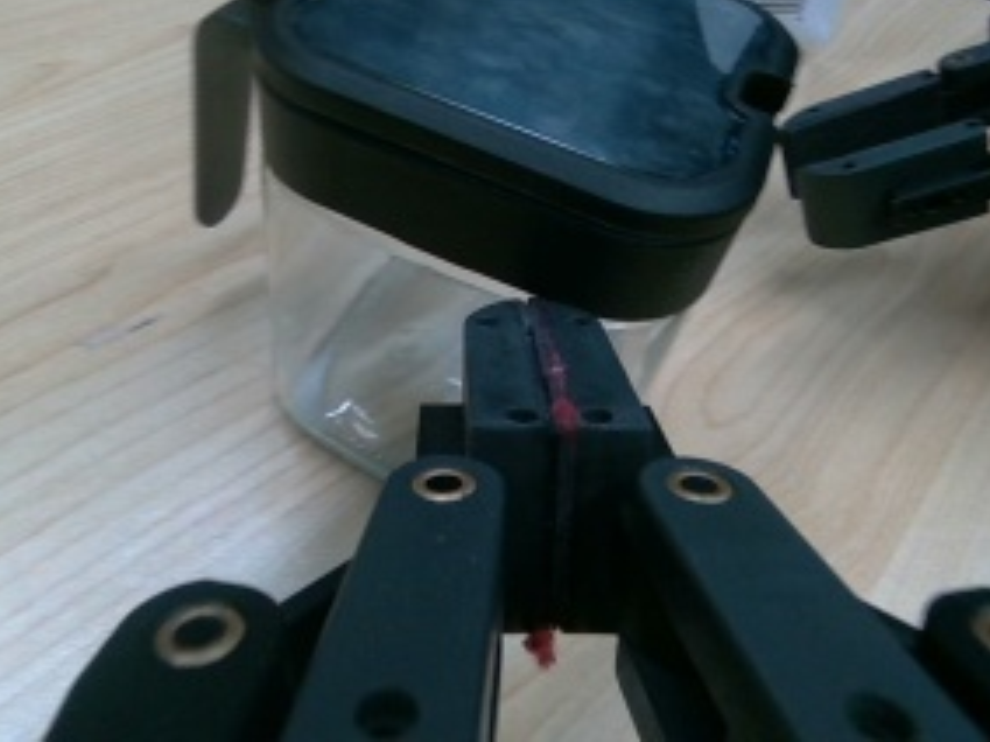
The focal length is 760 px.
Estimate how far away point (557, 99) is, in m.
0.110
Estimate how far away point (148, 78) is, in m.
0.246
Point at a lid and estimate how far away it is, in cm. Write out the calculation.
Location: (561, 82)
Edge pixels: (254, 21), (761, 183)
Size in the image = √((761 - 254)² + (183 - 21)²) = 532 px
Real size ≈ 7.6 cm
Depth = focal length · real size / size in the image = 760 · 7.6 / 532 = 10.9 cm
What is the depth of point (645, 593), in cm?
7.3
